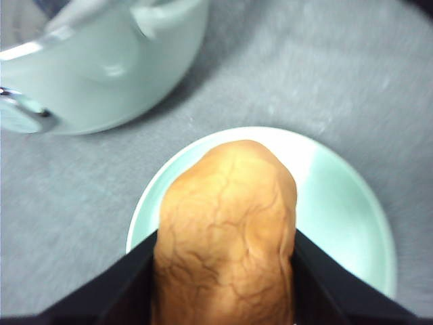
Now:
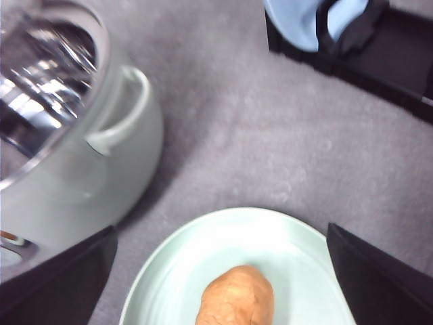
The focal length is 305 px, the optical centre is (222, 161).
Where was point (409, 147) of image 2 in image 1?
out of view
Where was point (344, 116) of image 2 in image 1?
[411, 53]
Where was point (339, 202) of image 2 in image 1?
[378, 145]
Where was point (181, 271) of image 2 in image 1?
hidden
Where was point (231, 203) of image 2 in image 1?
[263, 121]
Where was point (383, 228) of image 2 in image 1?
[416, 181]
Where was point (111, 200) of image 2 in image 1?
[142, 88]
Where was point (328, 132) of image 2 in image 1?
[389, 67]
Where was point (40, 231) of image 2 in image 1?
[65, 103]
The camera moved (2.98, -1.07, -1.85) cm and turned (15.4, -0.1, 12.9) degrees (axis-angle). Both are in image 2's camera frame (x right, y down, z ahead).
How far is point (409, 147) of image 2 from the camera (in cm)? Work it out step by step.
Match in image 1: out of view, so can't triangulate
Depth ≈ 29.8 cm
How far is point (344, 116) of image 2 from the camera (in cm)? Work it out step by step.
Match in image 1: (411, 53)
Lens distortion: small
With the camera's turn undone = (411, 53) rotated by (-15.4, 0.1, -12.9) degrees = (380, 102)
Shift in x = 380 − 344 = 36 px
Pixels from centre = 380 − 222 = 158 px
Depth = (focal length × move right − pixels from centre × move ahead) ÷ shift = (305 × 2.98 − 158 × (-1.85)) ÷ 36 = (908.9 − (-292.3)) ÷ 36 = 1201.2 ÷ 36 = 33.4 cm
